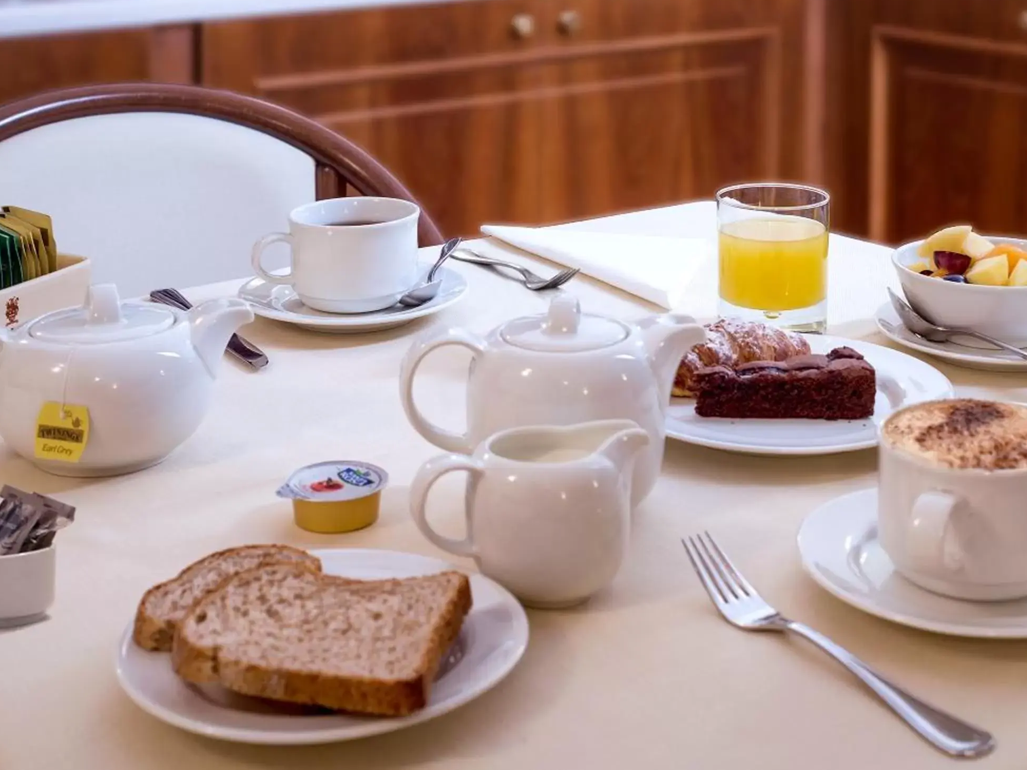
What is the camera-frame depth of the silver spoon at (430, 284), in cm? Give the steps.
Edge pixels: (462, 239), (407, 308)
Real size parallel to the image plane ≈ 6.7 cm
Size in pixels = √((462 − 407)² + (308 − 239)²) = 88 px
Focal length ≈ 1660 px
Depth = focal length × real size / size in pixels = 1660 × 6.7 / 88 = 126.4 cm
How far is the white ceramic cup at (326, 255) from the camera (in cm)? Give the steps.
Edge pixels: (251, 255), (418, 255)
Real size parallel to the image plane ≈ 12.1 cm
Size in pixels = 418 − 251 = 167 px
Depth = focal length × real size / size in pixels = 1660 × 12.1 / 167 = 120.3 cm
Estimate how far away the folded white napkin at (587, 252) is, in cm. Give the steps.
Edge pixels: (481, 231), (707, 253)
Real size parallel to the image plane ≈ 19.1 cm
Size in pixels = √((707 − 481)² + (253 − 231)²) = 227 px
Depth = focal length × real size / size in pixels = 1660 × 19.1 / 227 = 139.7 cm
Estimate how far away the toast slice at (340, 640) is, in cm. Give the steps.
Edge pixels: (176, 634), (454, 644)
Real size parallel to the image plane ≈ 11.6 cm
Size in pixels = √((454 − 176)² + (644 − 634)²) = 278 px
Depth = focal length × real size / size in pixels = 1660 × 11.6 / 278 = 69.3 cm
